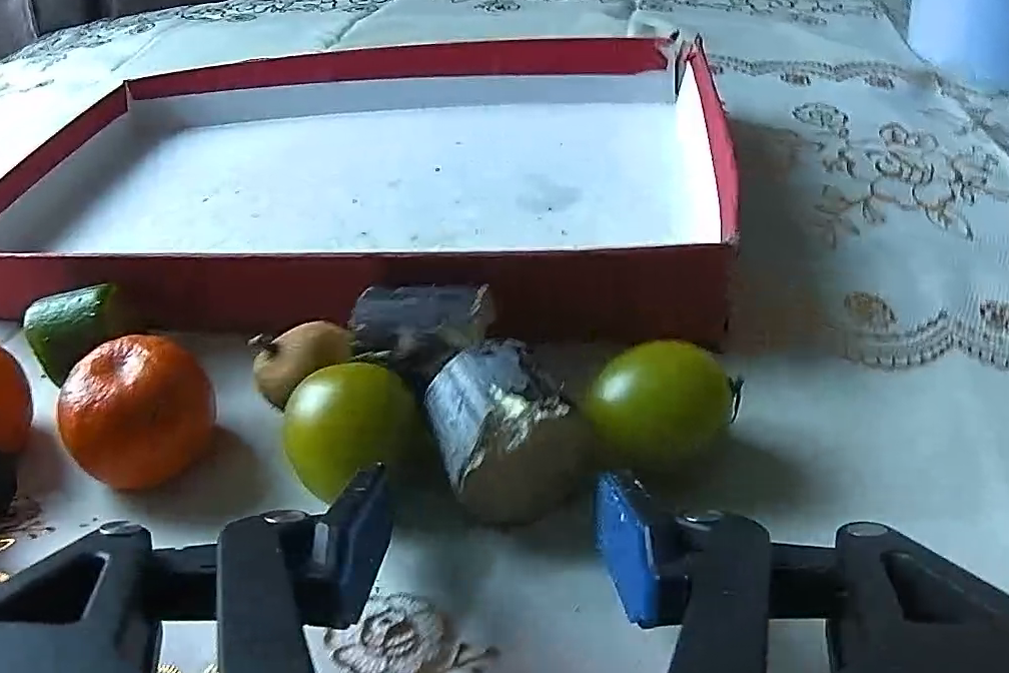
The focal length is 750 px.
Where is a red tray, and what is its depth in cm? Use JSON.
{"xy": [340, 268], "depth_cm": 21.1}
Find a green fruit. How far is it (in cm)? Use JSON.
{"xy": [350, 432], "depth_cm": 16.3}
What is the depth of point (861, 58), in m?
0.419
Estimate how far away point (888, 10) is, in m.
0.510
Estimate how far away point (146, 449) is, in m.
0.174
